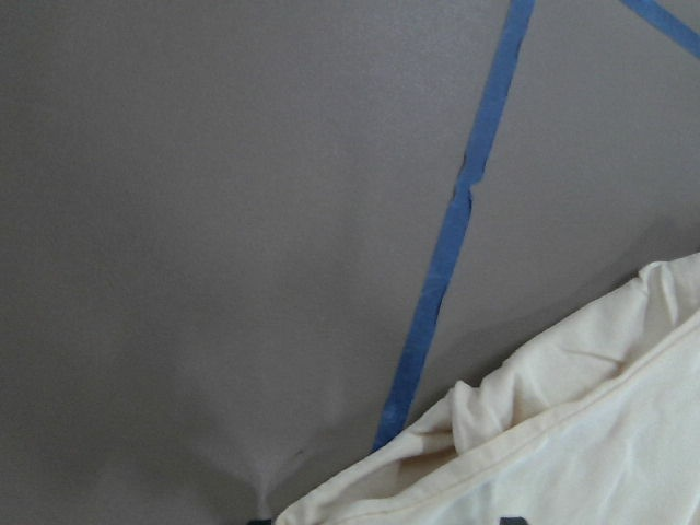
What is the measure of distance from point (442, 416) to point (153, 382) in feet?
0.299

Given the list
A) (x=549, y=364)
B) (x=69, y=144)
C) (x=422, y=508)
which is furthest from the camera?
(x=549, y=364)

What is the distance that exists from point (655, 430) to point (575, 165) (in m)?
0.108

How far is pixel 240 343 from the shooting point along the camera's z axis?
0.152 m

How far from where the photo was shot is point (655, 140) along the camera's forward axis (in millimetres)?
213

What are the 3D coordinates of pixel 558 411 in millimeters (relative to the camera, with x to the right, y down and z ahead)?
(75, 53, 183)

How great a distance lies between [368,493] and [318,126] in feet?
0.381

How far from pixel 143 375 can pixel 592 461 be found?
162 millimetres

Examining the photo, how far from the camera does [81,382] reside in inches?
5.36

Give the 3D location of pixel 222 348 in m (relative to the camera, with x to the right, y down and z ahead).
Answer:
(-0.038, 0.024, 0.150)

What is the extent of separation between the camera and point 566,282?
0.198 meters

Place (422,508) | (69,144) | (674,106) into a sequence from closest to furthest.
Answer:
(69,144), (422,508), (674,106)

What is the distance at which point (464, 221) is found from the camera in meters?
0.180

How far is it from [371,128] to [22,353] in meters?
0.119

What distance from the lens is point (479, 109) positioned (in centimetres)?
18.1

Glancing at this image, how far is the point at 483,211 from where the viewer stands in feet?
0.600

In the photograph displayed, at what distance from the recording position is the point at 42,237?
13.3 cm

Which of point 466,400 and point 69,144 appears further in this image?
point 466,400

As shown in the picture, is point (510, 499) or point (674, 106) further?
point (674, 106)

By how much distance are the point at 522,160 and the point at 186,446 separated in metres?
0.150

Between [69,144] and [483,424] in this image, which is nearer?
[69,144]

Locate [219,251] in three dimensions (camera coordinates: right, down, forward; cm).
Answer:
(-3.8, -0.4, 14.9)

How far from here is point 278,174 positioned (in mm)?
155
